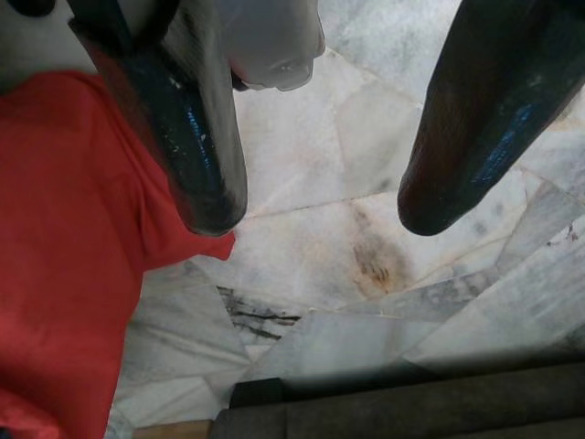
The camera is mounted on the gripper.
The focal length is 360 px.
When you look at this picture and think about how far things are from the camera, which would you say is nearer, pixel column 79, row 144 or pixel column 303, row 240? pixel column 79, row 144
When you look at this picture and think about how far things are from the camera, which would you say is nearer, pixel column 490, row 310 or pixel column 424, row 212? pixel column 424, row 212
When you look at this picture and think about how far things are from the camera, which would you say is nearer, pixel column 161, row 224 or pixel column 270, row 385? pixel column 161, row 224
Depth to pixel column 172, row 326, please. 33.2 in
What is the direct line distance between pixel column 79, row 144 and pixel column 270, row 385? 29.4 in
